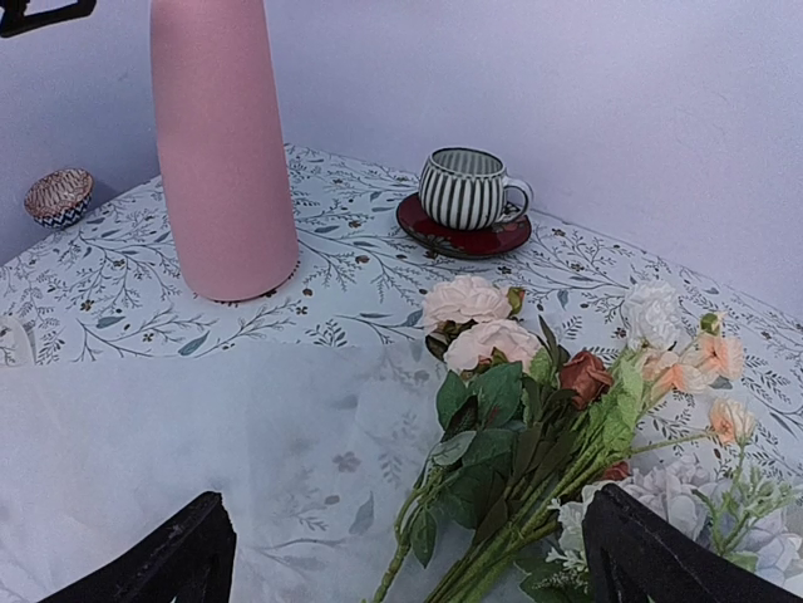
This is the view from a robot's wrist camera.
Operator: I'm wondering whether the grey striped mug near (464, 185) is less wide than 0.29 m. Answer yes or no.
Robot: Yes.
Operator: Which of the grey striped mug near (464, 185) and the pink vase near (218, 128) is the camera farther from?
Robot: grey striped mug
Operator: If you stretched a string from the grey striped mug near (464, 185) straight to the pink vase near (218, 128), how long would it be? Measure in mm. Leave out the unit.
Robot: 252
